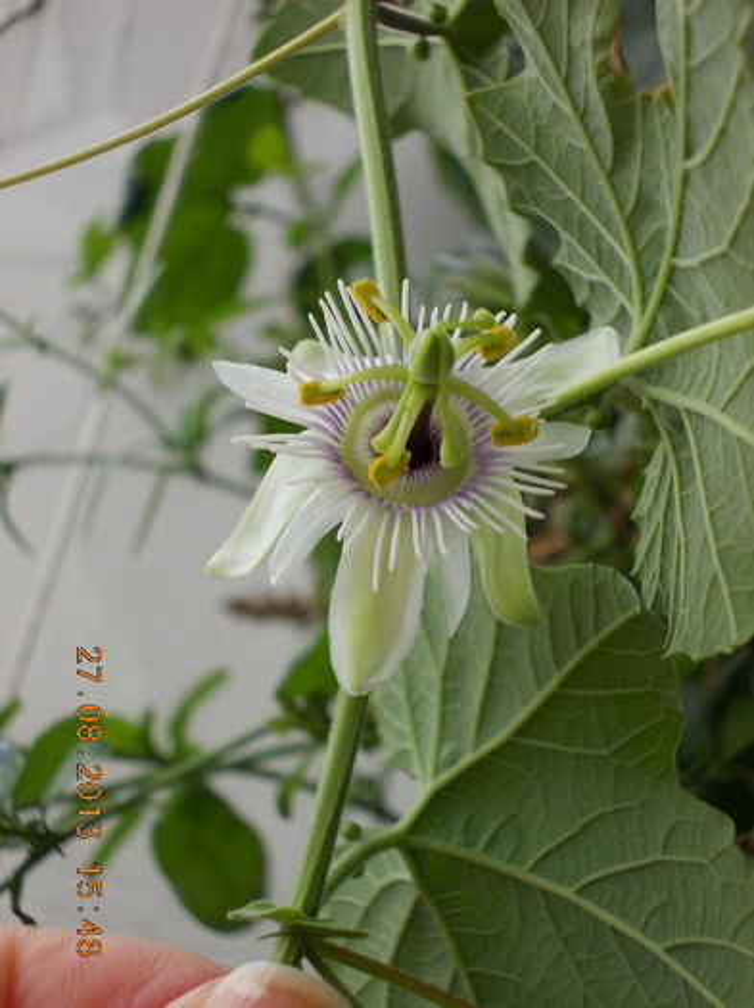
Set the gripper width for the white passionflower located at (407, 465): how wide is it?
3.0 centimetres
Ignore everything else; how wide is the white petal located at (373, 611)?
0.7 centimetres
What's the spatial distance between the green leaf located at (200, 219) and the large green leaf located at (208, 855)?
10.6 centimetres
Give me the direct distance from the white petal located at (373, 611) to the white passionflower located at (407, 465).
1.2 centimetres
